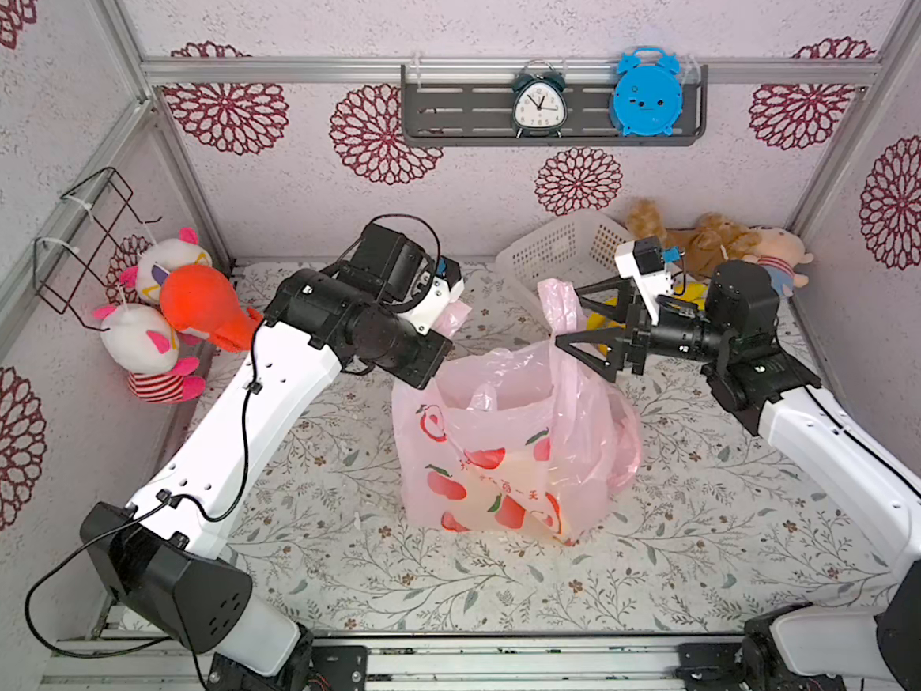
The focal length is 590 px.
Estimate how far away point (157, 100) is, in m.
0.97
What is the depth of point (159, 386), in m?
0.92
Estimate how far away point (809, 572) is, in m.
0.84
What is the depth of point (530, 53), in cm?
94.7
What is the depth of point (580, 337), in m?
0.65
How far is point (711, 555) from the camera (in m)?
0.86
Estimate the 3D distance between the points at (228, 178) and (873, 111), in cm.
115.0
